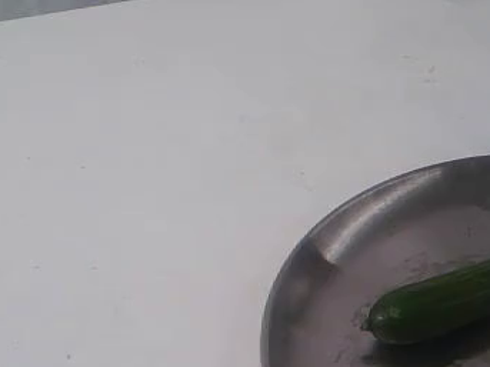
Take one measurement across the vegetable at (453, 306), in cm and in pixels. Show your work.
Physical span ≈ 2.7 cm
Endpoints: (443, 272), (461, 328)
Span in the image = √((461 − 443)² + (328 − 272)²) = 59 px
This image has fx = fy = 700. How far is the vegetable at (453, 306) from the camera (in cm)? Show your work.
Distance from the camera = focal length × physical span / span in the image = 700 × 2.7 / 59 = 32.0 cm
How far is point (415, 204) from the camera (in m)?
0.382
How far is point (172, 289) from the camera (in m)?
0.355
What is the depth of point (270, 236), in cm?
38.1
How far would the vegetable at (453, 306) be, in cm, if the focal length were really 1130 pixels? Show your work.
Distance from the camera = focal length × physical span / span in the image = 1130 × 2.7 / 59 = 51.7 cm
